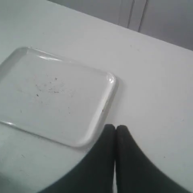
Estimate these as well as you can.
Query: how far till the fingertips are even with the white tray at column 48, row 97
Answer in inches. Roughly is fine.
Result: 11 in in the pointing direction.
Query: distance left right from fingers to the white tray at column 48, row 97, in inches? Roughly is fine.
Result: Close to 5 in to the left.
